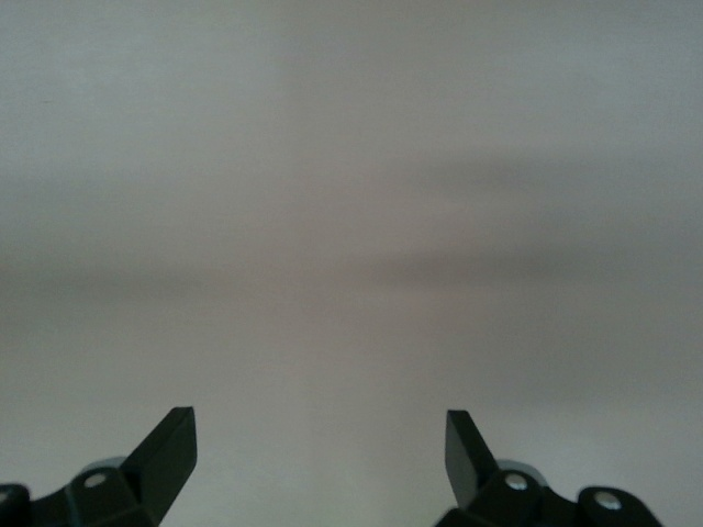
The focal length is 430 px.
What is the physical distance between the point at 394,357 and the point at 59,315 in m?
0.373

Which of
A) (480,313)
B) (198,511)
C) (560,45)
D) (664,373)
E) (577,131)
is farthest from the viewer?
(198,511)

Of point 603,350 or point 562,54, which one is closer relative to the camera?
point 562,54

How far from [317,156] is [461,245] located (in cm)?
17.4

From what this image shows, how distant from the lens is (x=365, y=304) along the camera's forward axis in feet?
1.528

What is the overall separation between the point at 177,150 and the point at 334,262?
0.187 m

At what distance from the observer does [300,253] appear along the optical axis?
44.1 cm

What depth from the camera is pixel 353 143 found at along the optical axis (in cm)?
40.4

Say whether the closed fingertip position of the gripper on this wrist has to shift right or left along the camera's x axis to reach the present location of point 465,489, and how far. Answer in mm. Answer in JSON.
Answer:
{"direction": "right", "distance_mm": 44}

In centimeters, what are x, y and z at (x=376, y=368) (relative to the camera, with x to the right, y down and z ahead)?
(2.6, 12.0, 49.6)

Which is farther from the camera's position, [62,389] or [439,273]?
[62,389]

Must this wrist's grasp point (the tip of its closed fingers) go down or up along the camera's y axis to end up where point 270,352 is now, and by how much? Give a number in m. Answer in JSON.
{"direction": "down", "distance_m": 0.040}

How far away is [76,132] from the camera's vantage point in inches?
15.53

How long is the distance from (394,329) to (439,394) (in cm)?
10.7

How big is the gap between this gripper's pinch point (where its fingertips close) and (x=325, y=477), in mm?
448

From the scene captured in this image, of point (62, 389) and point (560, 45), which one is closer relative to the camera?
point (560, 45)

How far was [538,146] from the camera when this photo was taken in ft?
1.354

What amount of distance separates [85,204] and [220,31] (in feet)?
0.704

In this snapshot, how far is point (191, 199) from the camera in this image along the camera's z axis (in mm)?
419

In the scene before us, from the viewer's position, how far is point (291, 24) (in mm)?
368

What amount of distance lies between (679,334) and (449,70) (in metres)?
0.406

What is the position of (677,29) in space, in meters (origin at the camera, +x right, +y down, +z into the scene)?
(0.290, -0.213, 0.380)

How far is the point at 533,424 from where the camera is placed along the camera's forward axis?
1.750 feet

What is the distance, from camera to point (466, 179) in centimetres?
42.1

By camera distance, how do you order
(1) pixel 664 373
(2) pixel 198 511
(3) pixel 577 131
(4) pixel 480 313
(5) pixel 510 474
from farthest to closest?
(2) pixel 198 511 → (1) pixel 664 373 → (4) pixel 480 313 → (3) pixel 577 131 → (5) pixel 510 474

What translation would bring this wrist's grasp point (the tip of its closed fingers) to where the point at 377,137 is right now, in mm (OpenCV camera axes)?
(33, -181, 240)

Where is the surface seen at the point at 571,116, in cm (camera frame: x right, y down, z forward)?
(20.8, -14.2, 40.4)
